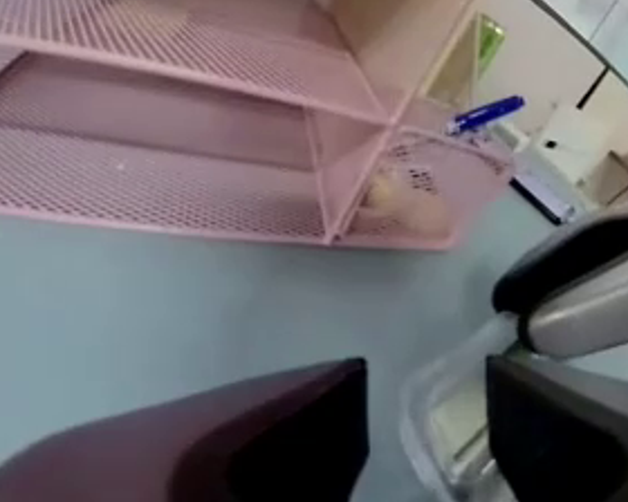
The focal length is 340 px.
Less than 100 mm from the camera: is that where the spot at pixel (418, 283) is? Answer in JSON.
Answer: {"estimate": false}
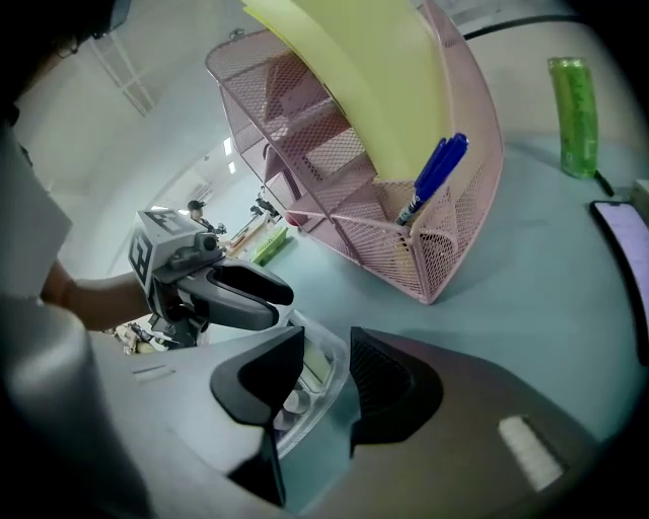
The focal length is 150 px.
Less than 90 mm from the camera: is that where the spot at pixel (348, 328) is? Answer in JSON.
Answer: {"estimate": false}
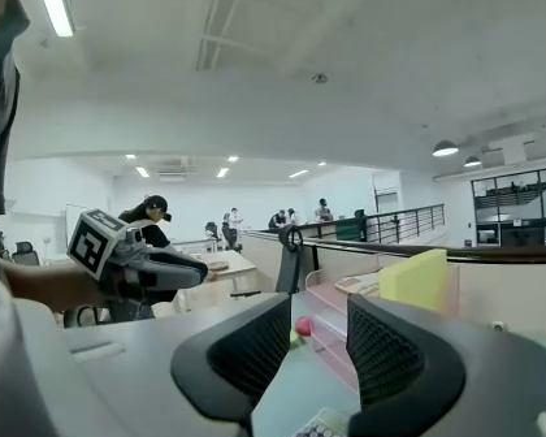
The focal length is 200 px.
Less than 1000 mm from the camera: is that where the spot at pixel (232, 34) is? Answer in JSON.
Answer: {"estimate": false}
